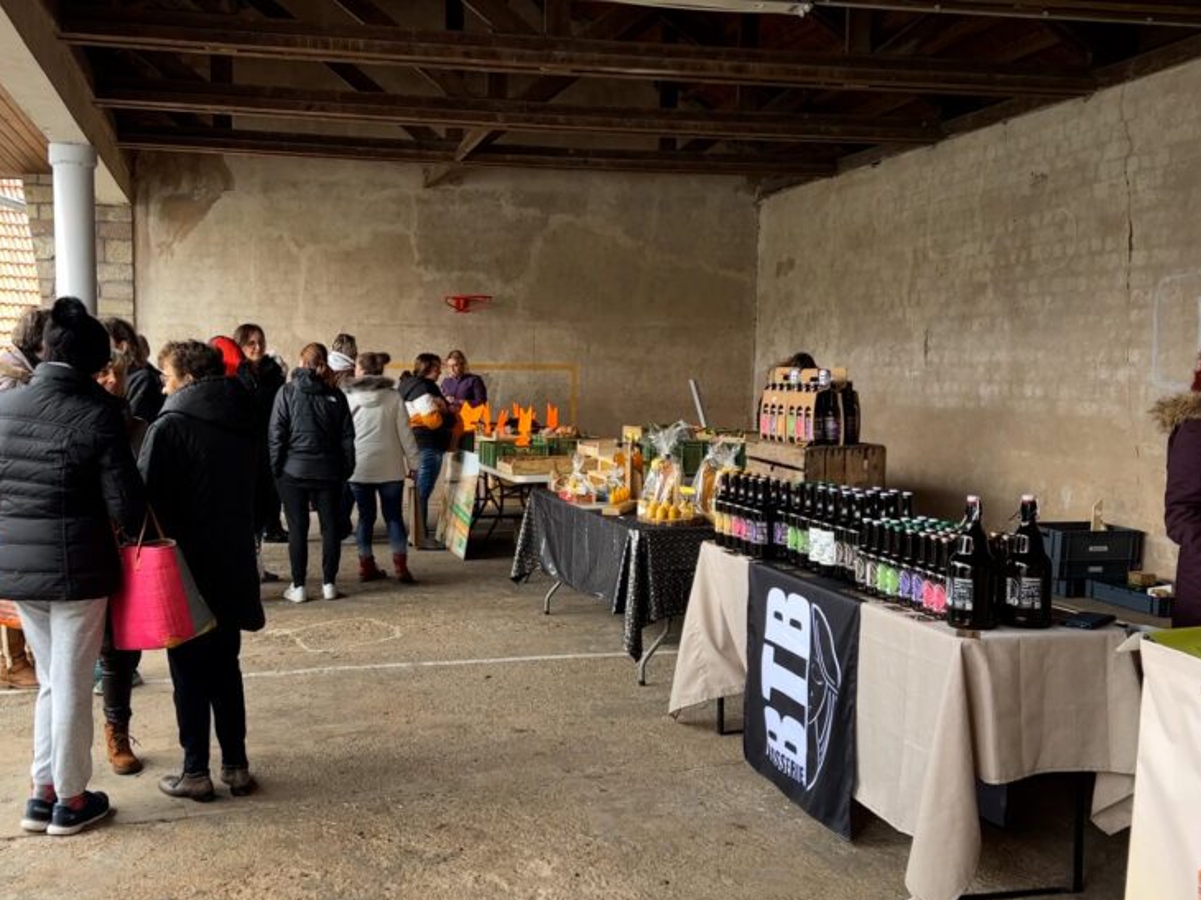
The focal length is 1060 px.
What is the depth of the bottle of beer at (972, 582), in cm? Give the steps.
Edge pixels: (972, 532), (971, 632)
True size ≈ 26.2 cm
Size in the image = √((972 - 971)² + (632 - 532)²) = 100 px
Depth = focal length × true size / size in the image = 1060 × 26.2 / 100 = 277.7 cm
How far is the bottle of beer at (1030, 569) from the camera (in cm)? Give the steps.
Edge pixels: (1028, 495), (1027, 628)
True size ≈ 35.4 cm
Size in the image = √((1028 - 1027)² + (628 - 495)²) = 133 px
Depth = focal length × true size / size in the image = 1060 × 35.4 / 133 = 282.1 cm
